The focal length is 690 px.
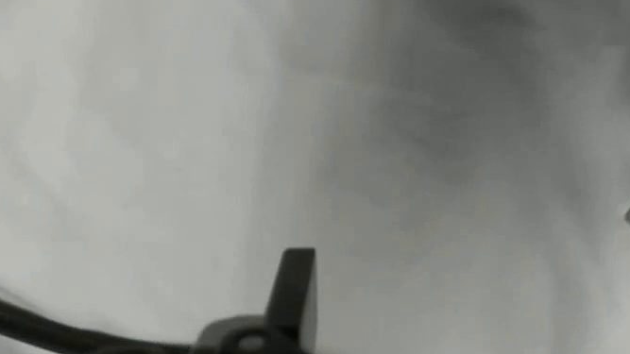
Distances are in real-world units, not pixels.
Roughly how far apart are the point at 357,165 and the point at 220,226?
2.39 inches

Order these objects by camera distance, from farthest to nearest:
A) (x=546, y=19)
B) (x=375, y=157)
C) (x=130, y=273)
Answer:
(x=130, y=273), (x=375, y=157), (x=546, y=19)

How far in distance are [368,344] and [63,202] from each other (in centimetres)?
13.7

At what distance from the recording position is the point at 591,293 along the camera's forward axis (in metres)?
0.281

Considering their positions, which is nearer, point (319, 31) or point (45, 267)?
point (319, 31)

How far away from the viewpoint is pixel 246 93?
0.863 feet

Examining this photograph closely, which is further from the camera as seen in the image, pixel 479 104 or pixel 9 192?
pixel 9 192

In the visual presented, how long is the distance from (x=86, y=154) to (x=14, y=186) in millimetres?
32

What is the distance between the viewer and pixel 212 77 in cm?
26.2

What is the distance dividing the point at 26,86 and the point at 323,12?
11.4cm

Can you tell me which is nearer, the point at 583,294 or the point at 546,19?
the point at 546,19

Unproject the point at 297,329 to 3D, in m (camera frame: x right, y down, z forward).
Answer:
(-0.003, 0.028, 0.127)

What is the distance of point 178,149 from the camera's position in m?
0.272

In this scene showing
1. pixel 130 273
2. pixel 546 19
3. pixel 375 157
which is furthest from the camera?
pixel 130 273

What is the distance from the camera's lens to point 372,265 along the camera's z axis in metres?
0.284

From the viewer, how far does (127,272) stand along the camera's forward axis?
0.955ft

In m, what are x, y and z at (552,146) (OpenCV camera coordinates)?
(0.092, -0.012, 0.261)

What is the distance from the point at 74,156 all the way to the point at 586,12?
20.0 cm

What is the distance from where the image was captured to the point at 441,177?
0.882ft

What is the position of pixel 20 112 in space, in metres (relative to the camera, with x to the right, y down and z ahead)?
(-0.110, -0.024, 0.272)

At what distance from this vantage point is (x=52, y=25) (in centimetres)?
26.0

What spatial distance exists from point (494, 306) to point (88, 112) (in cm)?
18.0

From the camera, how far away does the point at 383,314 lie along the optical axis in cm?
29.1
